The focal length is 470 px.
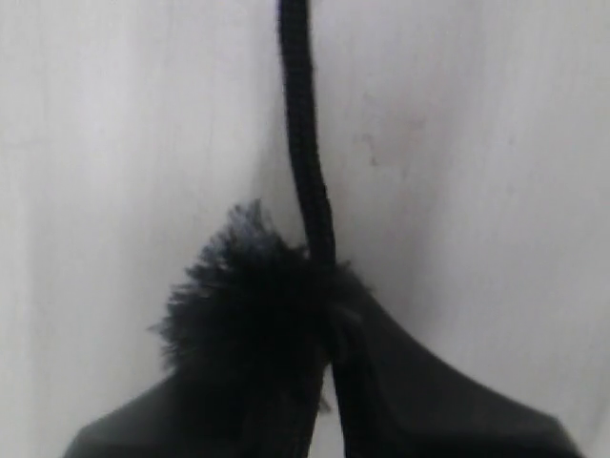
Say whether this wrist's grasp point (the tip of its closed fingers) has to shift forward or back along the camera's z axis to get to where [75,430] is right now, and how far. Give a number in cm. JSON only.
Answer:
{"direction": "forward", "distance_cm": 2.6}

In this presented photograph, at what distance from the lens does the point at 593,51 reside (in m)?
0.109

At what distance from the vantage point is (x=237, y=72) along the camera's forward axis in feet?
0.371

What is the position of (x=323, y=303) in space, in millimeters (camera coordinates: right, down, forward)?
(5, 25, 121)

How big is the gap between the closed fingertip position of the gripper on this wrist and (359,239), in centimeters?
2.7

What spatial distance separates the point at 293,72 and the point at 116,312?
8.3cm

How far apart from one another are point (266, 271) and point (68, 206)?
0.184ft

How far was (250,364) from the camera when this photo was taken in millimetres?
75

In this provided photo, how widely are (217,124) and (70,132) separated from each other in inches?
1.47

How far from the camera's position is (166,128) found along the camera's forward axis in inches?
4.64

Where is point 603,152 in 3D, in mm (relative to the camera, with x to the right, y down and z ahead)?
(73, -14, 115)

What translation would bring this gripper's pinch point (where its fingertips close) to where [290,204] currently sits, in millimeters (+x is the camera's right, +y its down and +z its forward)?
(-5, -33, 3)

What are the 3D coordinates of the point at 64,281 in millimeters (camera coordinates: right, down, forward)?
(-66, 20, 131)

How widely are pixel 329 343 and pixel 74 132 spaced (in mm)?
82

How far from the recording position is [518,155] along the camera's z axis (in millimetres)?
116

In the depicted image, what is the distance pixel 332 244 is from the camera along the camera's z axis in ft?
0.408

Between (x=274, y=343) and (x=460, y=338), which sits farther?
(x=460, y=338)

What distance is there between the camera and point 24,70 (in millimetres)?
115

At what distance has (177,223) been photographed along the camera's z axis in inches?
4.94

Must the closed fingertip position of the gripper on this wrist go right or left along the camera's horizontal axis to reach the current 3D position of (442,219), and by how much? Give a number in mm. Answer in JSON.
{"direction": "right", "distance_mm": 34}

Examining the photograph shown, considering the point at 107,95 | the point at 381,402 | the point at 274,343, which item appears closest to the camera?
the point at 381,402

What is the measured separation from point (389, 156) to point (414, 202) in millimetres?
14

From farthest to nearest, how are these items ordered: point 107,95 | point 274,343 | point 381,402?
point 107,95, point 274,343, point 381,402

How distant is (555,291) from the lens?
0.415 ft

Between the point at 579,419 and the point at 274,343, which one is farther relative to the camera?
the point at 579,419

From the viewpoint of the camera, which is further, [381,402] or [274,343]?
[274,343]

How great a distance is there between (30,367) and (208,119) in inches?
3.63
